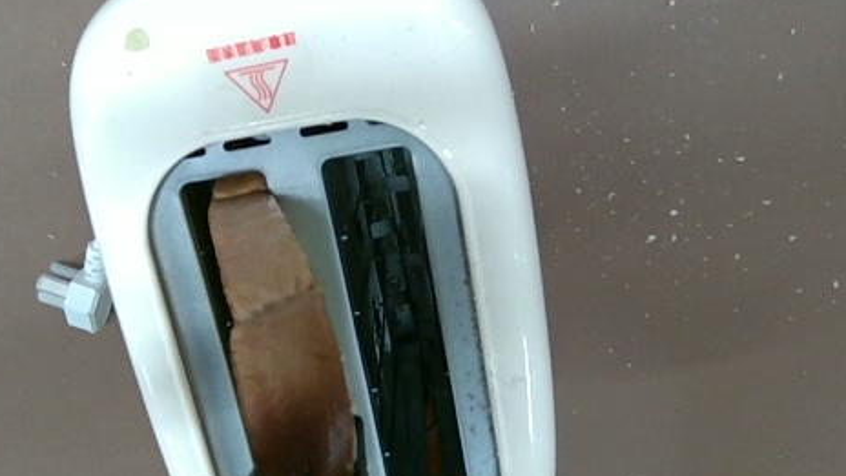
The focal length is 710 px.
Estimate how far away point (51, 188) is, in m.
0.373
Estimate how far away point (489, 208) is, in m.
0.196
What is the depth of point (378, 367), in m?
0.225
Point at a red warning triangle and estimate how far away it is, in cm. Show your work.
Position in the image: (257, 81)
Opposite edges: (256, 64), (266, 112)
Size in the image = √((266 - 256)² + (112 - 64)²) = 49 px
Real size ≈ 1.3 cm
Distance from the camera = focal length · real size / size in the image = 710 · 1.3 / 49 = 18.8 cm
